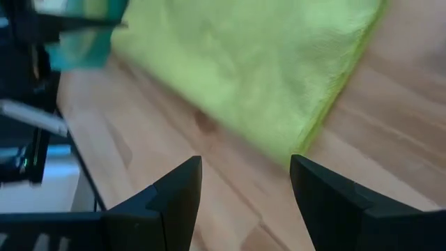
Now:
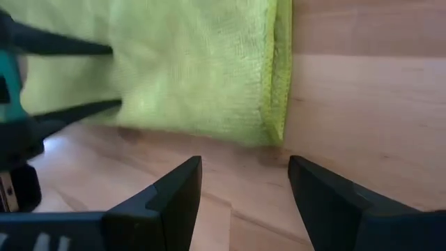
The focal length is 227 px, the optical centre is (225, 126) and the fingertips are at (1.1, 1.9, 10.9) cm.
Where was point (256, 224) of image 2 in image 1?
[274, 240]
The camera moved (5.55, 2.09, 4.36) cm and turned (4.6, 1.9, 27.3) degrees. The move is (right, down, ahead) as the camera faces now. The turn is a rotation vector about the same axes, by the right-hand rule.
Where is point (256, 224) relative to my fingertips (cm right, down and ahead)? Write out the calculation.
Same point in image 1: (274, 240)
Lens distortion: small
Corrected for the turn = (274, 240) rotated by (-4.6, -1.9, -27.3) degrees = (321, 227)
Disparity in x = 321 − 256 = 65 px
Pixels from centre = 321 − 225 = 96 px
Depth = (focal length × move right − pixels from centre × move ahead) / disparity = (227 × 5.55 − 96 × 4.36) / 65 = (1259.85 − 418.56) / 65 = 841.29 / 65 = 12.9 cm
Right of the camera = (x − centre x) × depth / focal length = (256 − 225) × 12.9 / 227 = 1.8 cm
Down from the camera = (y − centre y) × depth / focal length = (224 − 126) × 12.9 / 227 = 5.6 cm
Offset = (right, down, depth) − fingertips = (1.8, 5.6, 12.9) − (1.1, 1.9, 10.9) = (0.7, 3.7, 2.0) cm
Would closing now pinch that exact spot? no
